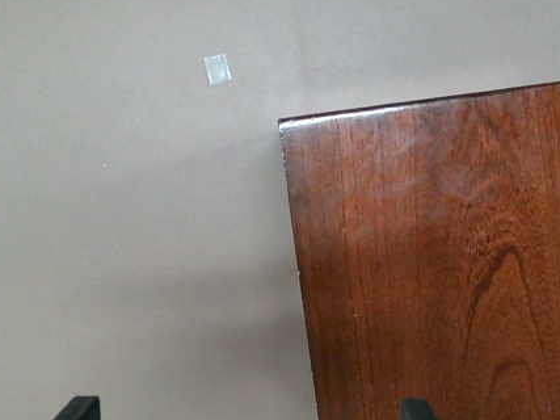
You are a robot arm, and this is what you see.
the dark mahogany box at (476,293) lateral offset - 15.4 cm to the right
